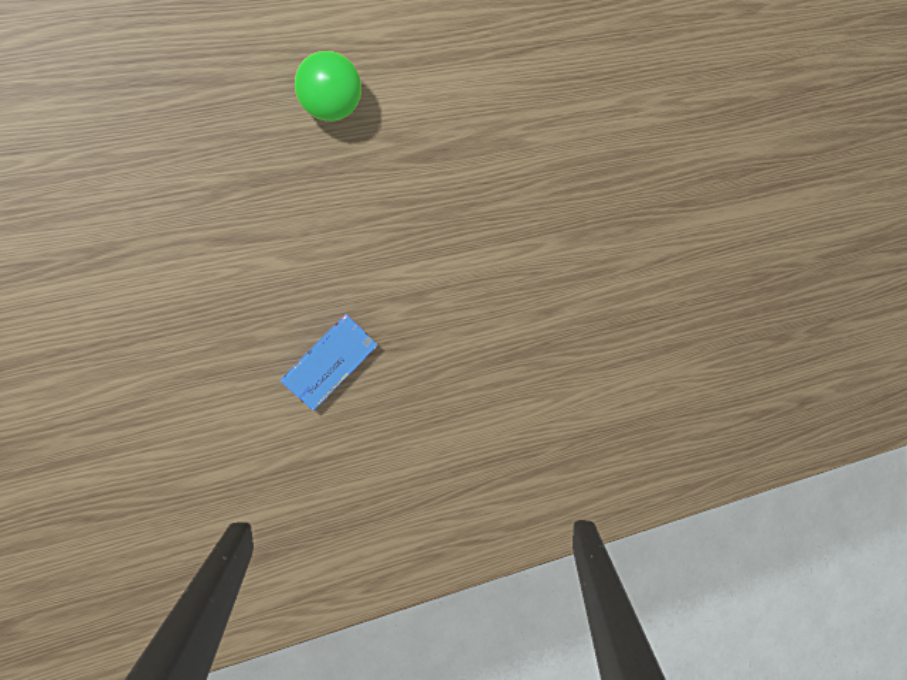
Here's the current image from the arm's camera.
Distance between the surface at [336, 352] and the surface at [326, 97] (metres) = 0.167 m
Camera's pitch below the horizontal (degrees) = 73 degrees
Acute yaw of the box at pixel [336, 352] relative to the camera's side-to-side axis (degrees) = 44 degrees
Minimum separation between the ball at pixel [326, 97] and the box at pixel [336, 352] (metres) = 0.129 m
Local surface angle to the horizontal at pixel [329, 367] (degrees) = 0 degrees
